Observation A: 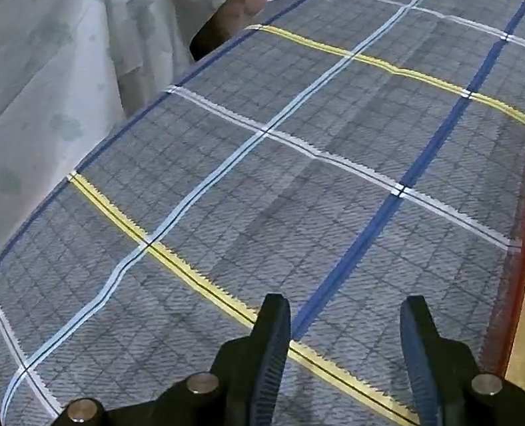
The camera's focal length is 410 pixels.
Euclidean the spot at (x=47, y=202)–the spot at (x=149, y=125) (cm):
10.1
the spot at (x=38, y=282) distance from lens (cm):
24.2
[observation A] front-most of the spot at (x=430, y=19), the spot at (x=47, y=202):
spot at (x=47, y=202)
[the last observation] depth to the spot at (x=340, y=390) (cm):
17.2
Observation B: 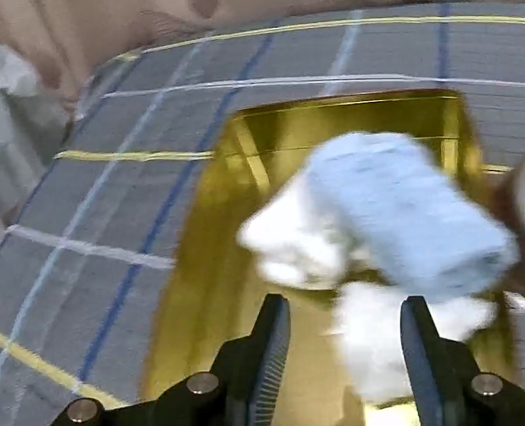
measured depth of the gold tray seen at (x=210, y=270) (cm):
26.6
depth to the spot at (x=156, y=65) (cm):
52.3
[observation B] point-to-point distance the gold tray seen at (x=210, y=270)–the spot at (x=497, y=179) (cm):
21.0
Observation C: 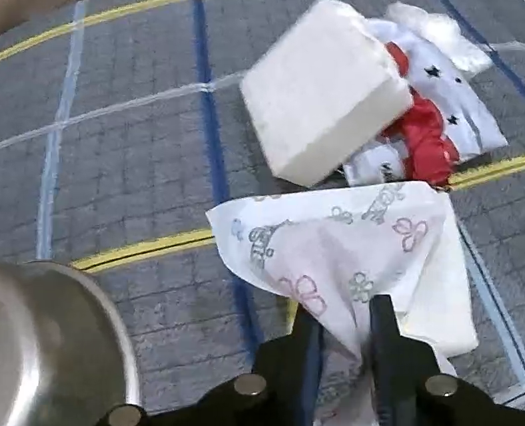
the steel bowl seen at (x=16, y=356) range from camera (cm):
12.5
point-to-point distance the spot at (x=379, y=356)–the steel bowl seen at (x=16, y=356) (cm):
12.5
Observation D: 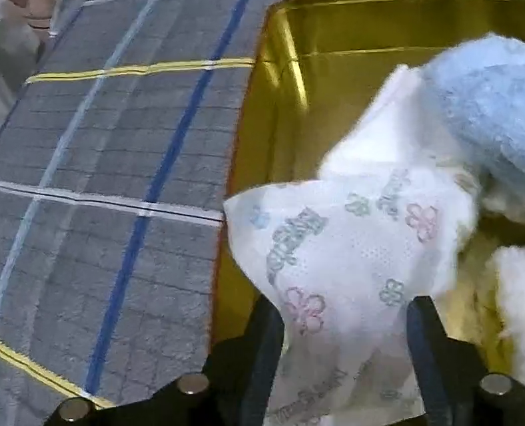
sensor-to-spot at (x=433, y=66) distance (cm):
13.3
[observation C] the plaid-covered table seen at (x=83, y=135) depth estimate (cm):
23.8
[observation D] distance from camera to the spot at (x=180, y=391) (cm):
7.9
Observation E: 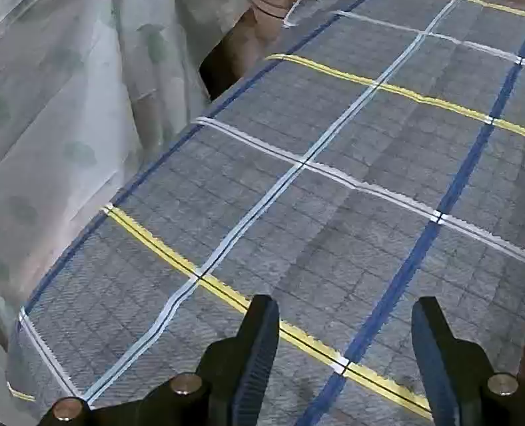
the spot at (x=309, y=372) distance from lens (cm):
20.0
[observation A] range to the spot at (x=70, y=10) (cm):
58.0
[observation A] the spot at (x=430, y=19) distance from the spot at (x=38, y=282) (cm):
39.6
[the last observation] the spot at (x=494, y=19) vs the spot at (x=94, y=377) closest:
spot at (x=94, y=377)
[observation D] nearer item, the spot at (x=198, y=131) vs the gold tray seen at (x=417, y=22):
gold tray seen at (x=417, y=22)
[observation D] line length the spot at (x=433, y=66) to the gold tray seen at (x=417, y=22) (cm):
9.4
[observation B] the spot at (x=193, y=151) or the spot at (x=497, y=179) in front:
spot at (x=497, y=179)
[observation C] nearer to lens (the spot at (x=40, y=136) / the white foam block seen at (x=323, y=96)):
white foam block seen at (x=323, y=96)
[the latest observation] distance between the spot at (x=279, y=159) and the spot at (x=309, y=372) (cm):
15.9
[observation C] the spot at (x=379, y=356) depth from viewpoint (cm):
8.9
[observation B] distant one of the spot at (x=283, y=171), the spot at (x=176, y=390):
spot at (x=283, y=171)
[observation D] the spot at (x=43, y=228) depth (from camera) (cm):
24.8
